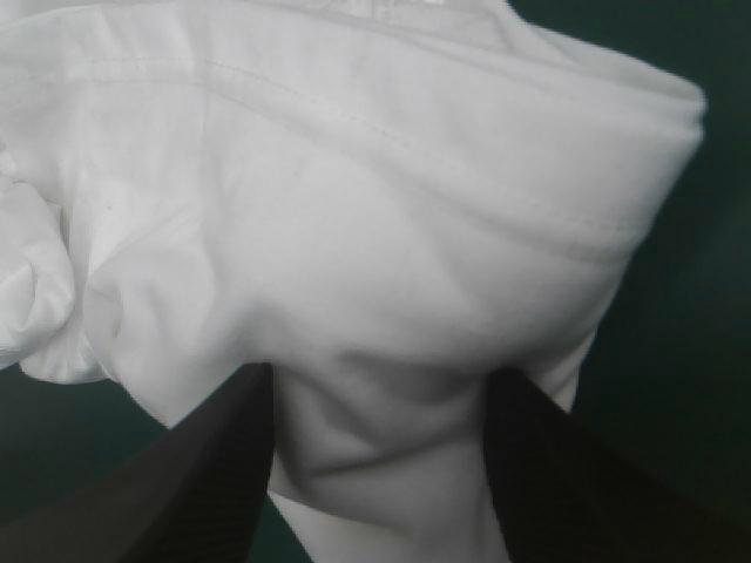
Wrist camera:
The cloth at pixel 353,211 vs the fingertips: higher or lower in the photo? higher
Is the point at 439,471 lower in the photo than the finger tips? yes
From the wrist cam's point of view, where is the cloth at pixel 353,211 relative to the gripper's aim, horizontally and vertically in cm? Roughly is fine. left by 1 cm and up by 4 cm
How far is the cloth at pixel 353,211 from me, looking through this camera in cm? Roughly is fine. 12 cm
